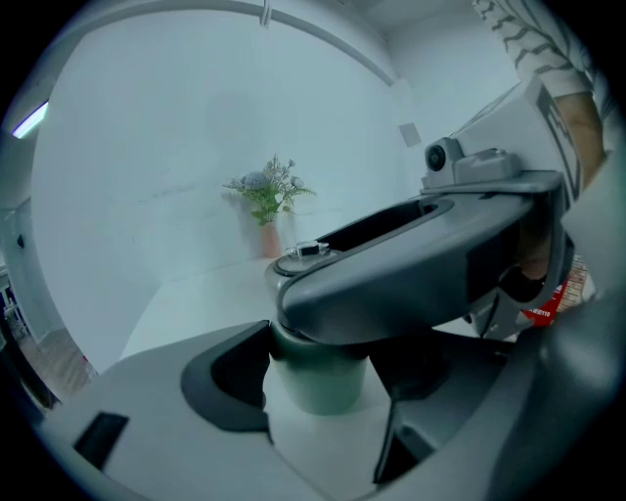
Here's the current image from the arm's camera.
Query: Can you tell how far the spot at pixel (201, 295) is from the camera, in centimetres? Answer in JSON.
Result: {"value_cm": 31}
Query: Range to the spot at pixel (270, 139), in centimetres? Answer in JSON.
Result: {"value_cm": 47}
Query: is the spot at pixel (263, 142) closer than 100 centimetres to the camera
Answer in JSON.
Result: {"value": true}
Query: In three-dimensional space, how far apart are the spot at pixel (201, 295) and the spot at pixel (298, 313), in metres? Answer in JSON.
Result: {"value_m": 0.38}
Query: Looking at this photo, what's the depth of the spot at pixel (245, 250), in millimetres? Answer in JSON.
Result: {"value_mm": 501}
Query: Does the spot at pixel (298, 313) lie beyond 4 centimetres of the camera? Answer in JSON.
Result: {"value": true}
